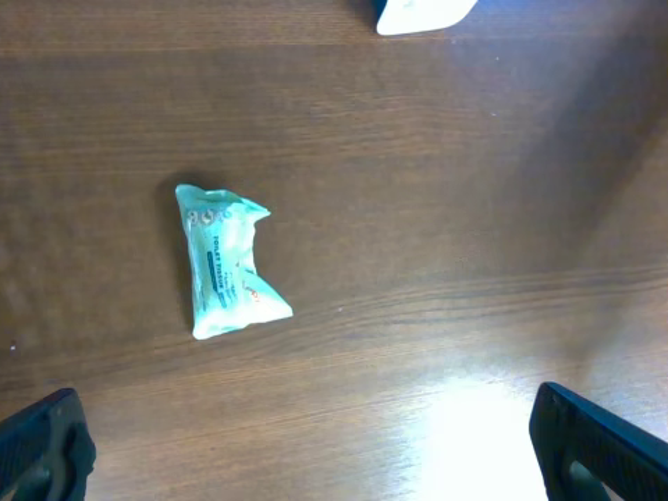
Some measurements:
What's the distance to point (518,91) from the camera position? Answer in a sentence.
The estimated depth of point (518,91) from the camera is 459 millimetres.
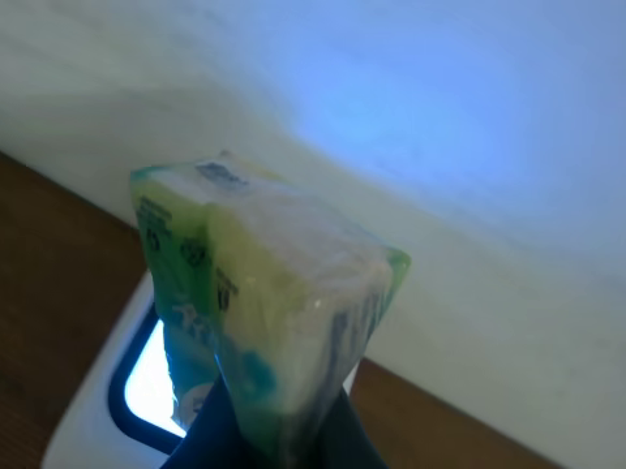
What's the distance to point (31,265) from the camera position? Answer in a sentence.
The estimated depth of point (31,265) from the camera is 221 millimetres.
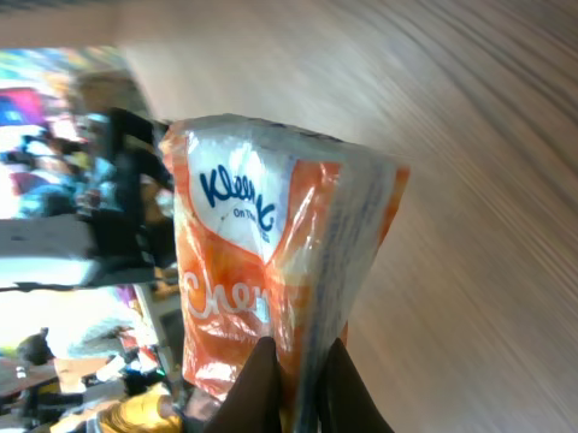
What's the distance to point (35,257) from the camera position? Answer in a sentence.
The estimated depth of point (35,257) from the camera is 381 millimetres.
